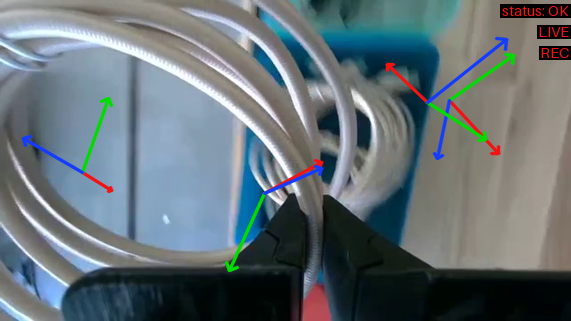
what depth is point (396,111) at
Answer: Around 280 mm.
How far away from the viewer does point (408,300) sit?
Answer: Around 39 mm.
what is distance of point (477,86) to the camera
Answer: Around 294 mm.
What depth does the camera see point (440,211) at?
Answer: Around 318 mm.
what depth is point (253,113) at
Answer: Around 80 mm.
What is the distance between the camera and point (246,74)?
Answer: Around 83 mm.
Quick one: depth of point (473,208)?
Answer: Around 304 mm.
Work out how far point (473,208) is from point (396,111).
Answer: Around 136 mm.
